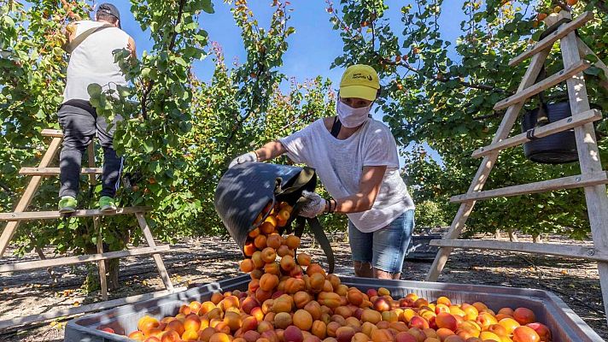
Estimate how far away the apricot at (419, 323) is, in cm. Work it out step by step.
Endpoints: (409, 321), (429, 325)
Real size ≈ 7.4 cm
Size in pixels = √((429 − 409)² + (325 − 321)²) = 20 px
Focal length ≈ 360 px
Depth = focal length × real size ÷ size in pixels = 360 × 7.4 ÷ 20 = 133.2 cm
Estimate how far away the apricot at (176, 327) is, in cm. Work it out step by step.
Endpoints: (168, 324), (184, 331)
Real size ≈ 6.6 cm
Size in pixels = √((184 − 168)² + (331 − 324)²) = 17 px
Depth = focal length × real size ÷ size in pixels = 360 × 6.6 ÷ 17 = 139.8 cm
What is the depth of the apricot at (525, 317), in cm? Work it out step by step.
Endpoints: (512, 316), (535, 316)
Real size ≈ 9.0 cm
Size in pixels = 535 − 512 = 23 px
Depth = focal length × real size ÷ size in pixels = 360 × 9.0 ÷ 23 = 140.9 cm
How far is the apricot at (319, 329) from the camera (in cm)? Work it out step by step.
Endpoints: (319, 320), (319, 338)
Real size ≈ 6.6 cm
Size in pixels = 338 − 320 = 18 px
Depth = focal length × real size ÷ size in pixels = 360 × 6.6 ÷ 18 = 132.0 cm
